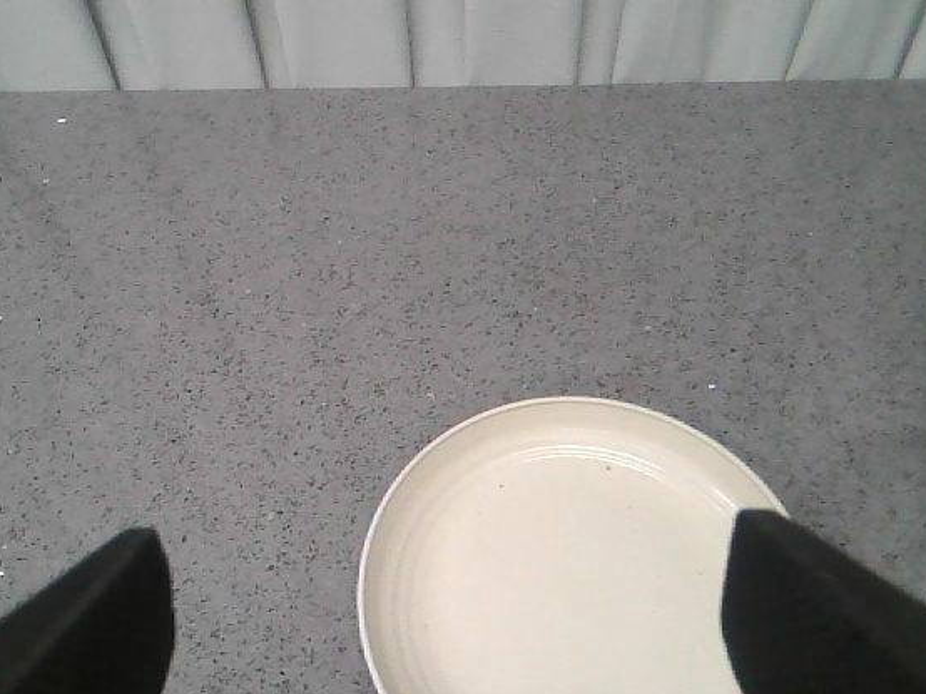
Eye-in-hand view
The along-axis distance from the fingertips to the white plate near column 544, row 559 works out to 22.2 cm.
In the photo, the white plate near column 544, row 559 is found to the right of the gripper.
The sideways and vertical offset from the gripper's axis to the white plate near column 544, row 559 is 4.9 cm right and 15.3 cm down.
